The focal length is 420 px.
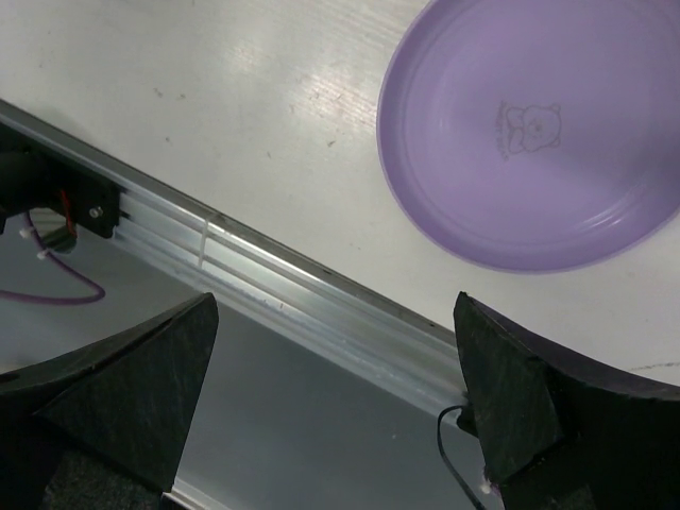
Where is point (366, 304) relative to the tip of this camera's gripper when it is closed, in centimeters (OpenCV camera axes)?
(2.1, 2.9, 23.8)

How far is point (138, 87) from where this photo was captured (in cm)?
36.4

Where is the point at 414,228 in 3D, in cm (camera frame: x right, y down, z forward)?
(5.4, -1.9, 33.8)

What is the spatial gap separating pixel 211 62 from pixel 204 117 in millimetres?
46

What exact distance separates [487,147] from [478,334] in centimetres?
20.3

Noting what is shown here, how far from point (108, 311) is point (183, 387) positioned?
1.581ft

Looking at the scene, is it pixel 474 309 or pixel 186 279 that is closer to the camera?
pixel 474 309

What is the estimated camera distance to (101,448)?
82 millimetres

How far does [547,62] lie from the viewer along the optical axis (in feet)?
0.84

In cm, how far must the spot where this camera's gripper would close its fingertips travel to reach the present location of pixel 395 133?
18.4

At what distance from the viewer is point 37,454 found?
6.6 centimetres

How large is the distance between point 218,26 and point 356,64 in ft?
0.37

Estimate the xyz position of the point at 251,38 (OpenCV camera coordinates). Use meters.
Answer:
(-0.073, -0.161, 0.312)

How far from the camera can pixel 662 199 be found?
256 mm

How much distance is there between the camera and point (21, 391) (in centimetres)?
6.6

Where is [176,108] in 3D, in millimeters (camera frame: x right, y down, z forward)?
(-149, -125, 361)

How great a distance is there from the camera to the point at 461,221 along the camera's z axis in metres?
0.32

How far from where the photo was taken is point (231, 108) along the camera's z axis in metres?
0.34

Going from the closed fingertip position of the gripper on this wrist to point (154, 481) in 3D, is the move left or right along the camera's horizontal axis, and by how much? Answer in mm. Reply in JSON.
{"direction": "left", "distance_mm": 43}

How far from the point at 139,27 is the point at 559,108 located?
32.8 centimetres

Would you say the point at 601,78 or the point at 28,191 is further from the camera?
the point at 28,191

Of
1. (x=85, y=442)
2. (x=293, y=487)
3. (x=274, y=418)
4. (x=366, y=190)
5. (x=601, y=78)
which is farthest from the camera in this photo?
(x=293, y=487)

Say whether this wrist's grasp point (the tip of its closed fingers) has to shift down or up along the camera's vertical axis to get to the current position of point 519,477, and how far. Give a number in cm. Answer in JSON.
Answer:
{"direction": "down", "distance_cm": 3.2}

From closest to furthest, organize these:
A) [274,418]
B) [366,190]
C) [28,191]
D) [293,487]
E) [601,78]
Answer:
[601,78], [366,190], [28,191], [274,418], [293,487]

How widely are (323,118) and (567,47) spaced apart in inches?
6.66

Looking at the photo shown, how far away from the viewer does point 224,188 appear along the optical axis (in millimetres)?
382

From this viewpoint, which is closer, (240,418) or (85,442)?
(85,442)
